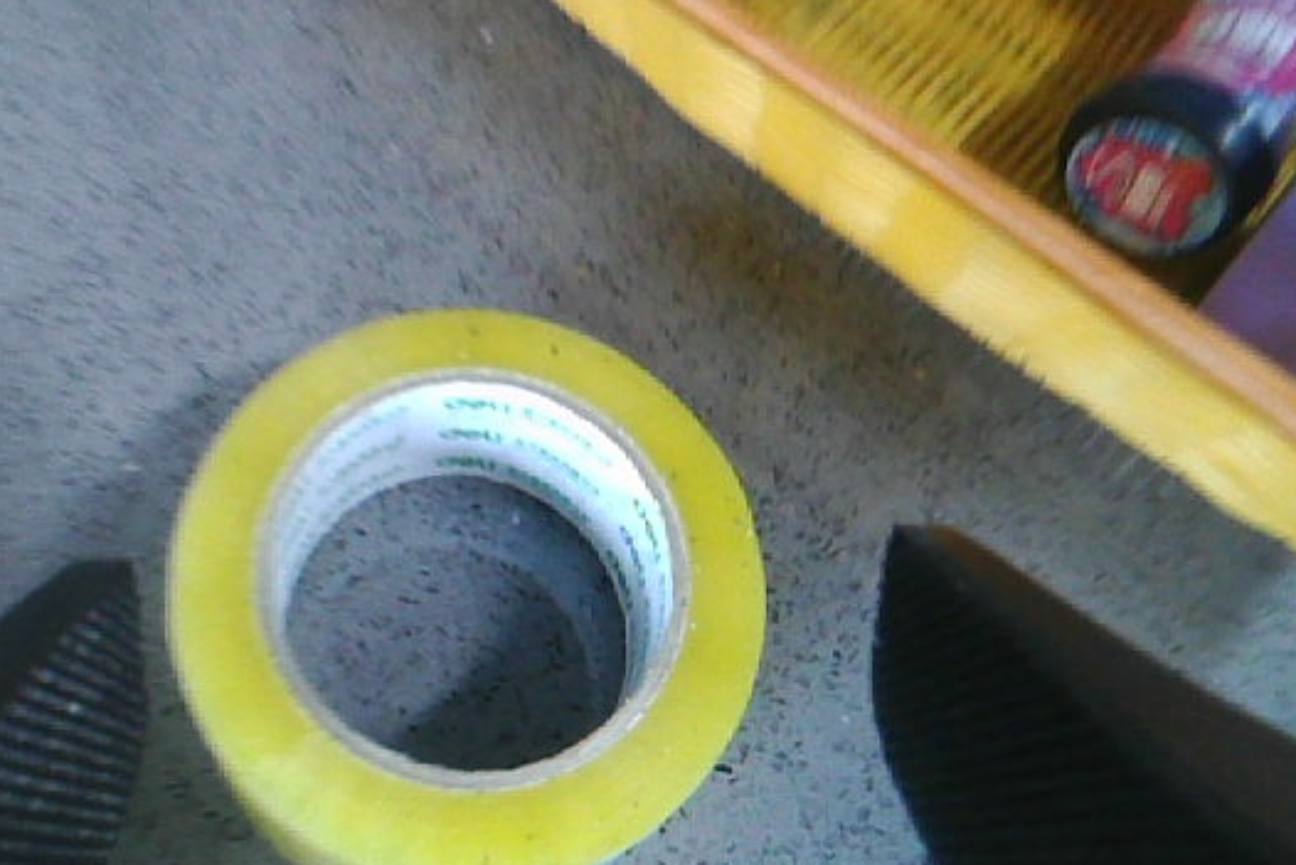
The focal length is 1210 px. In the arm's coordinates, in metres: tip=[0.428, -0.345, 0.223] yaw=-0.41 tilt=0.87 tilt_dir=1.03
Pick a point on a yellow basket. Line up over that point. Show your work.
Yellow basket: at (893, 72)
Spot straight below the gripper: (433, 791)
Error right in the image ≈ 0.129 m
Error up in the image ≈ 0.209 m
Image right, in the arm's axes = (cos(yaw), sin(yaw)) = (cos(-0.41), sin(-0.41)) = (0.917, -0.399)
Image up, in the arm's axes = (-sin(yaw), cos(yaw)) = (0.399, 0.917)
Move = error right × image right + error up × image up = 0.129 × (0.917, -0.399) + 0.209 × (0.399, 0.917) = (0.202, 0.140) m
New position = tip + move = (0.428, -0.345) + (0.202, 0.140) = (0.630, -0.205) m
Distance to move = √(0.202² + 0.140²) = 0.246 m
Already lined up (within 0.02 m)? 0.246 ≥ 0.02, so no
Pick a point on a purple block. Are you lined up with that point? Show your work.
Purple block: at (1270, 294)
Spot straight below the gripper: (433, 791)
Error right in the image ≈ 0.177 m
Error up in the image ≈ 0.109 m
Image right, in the arm's axes = (cos(yaw), sin(yaw)) = (cos(-0.41), sin(-0.41)) = (0.917, -0.399)
Image up, in the arm's axes = (-sin(yaw), cos(yaw)) = (0.399, 0.917)
Move = error right × image right + error up × image up = 0.177 × (0.917, -0.399) + 0.109 × (0.399, 0.917) = (0.206, 0.029) m
New position = tip + move = (0.428, -0.345) + (0.206, 0.029) = (0.634, -0.316) m
Distance to move = √(0.206² + 0.029²) = 0.208 m
Lined up (within 0.02 m)? 0.208 ≥ 0.02, so no
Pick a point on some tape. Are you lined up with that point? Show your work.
Tape: at (530, 405)
Spot straight below the gripper: (433, 791)
Error right in the image ≈ 0.018 m
Error up in the image ≈ 0.077 m
Image right, in the arm's axes = (cos(yaw), sin(yaw)) = (cos(-0.41), sin(-0.41)) = (0.917, -0.399)
Image up, in the arm's axes = (-sin(yaw), cos(yaw)) = (0.399, 0.917)
Move = error right × image right + error up × image up = 0.018 × (0.917, -0.399) + 0.077 × (0.399, 0.917) = (0.047, 0.063) m
New position = tip + move = (0.428, -0.345) + (0.047, 0.063) = (0.475, -0.282) m
Distance to move = √(0.047² + 0.063²) = 0.079 m
Lined up (within 0.02 m)? 0.079 ≥ 0.02, so no
